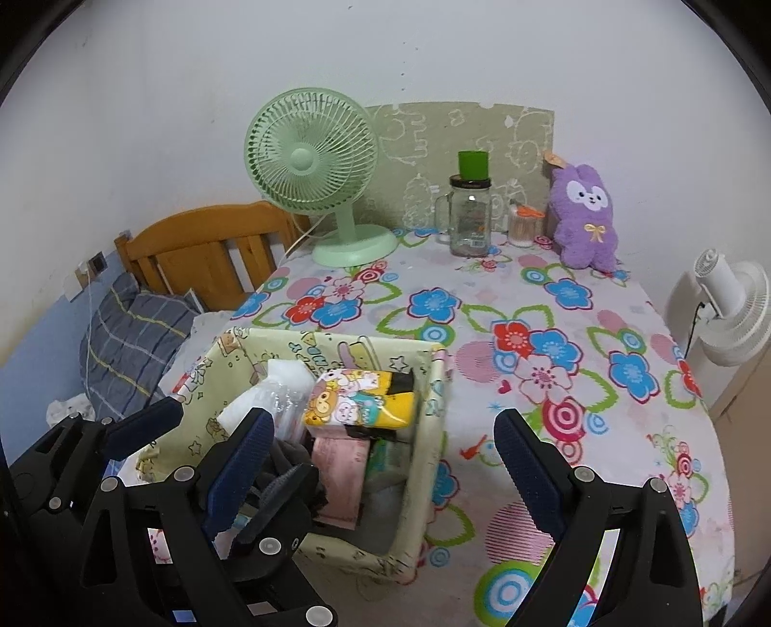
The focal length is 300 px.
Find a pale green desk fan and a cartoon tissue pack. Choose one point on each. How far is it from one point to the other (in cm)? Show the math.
Pale green desk fan: at (311, 159), depth ≈ 36.8 cm
Cartoon tissue pack: at (362, 401), depth ≈ 19.0 cm
Gap in the image plane ≈ 30.5 cm
Depth gap = 36.8 − 19.0 = 17.8 cm
Total distance = √(gap in the image plane² + depth gap²) = √(30.5² + 17.8²) = 35.3 cm
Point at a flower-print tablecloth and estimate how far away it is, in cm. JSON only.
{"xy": [569, 309], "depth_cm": 36.6}
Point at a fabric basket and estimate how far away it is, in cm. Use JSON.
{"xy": [429, 434], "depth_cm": 15.5}
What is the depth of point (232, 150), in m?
0.582
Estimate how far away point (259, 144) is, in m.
0.367
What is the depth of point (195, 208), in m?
0.704
